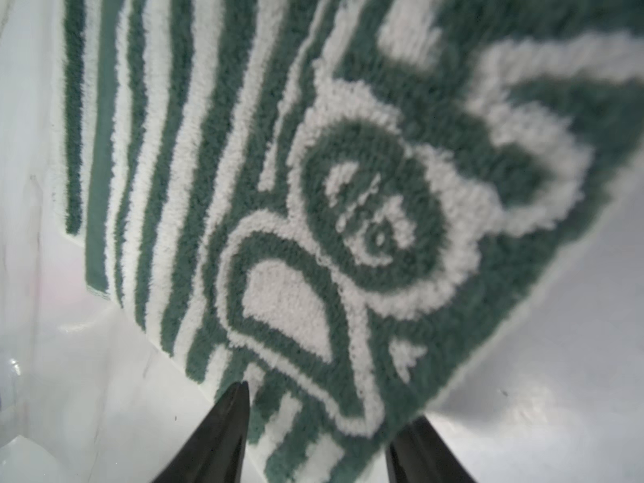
The spot at column 231, row 176 — depth, in cm? Use a full sentence.
Answer: In camera coordinates, the spot at column 231, row 176 has a depth of 8.8 centimeters.
The spot at column 231, row 176 and the spot at column 336, row 353: distance, in cm? Use a full sentence.
Answer: The vector from the spot at column 231, row 176 to the spot at column 336, row 353 has a length of 6.2 centimeters.
Is the gap between the camera and the spot at column 548, row 457 smaller than 14 centimeters?
Answer: yes
Figure out whether the spot at column 584, row 309 or the spot at column 7, row 322 is nearer the camera. Use a full sentence.
Answer: Of the spot at column 7, row 322 and the spot at column 584, row 309, the lower depth value goes to the spot at column 584, row 309.
The spot at column 61, row 53 vs the spot at column 336, row 353, which is nearer the lens? Use a full sentence.
Answer: Between the spot at column 61, row 53 and the spot at column 336, row 353, the lens is nearest to the spot at column 336, row 353.
